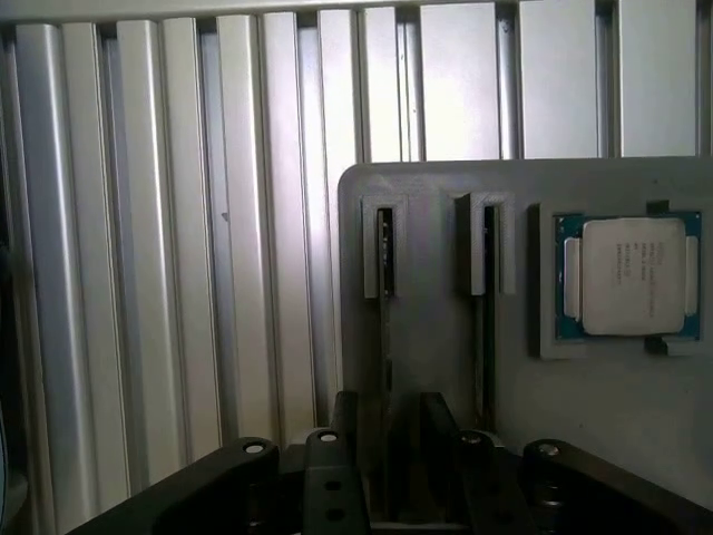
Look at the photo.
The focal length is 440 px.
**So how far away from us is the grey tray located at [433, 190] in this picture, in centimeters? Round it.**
17cm

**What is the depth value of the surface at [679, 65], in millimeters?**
172mm

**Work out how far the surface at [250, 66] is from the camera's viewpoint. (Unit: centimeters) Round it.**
17cm

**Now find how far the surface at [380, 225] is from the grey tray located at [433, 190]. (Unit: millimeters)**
31mm

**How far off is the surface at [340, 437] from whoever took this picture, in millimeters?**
109mm

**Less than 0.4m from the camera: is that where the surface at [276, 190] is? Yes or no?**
yes

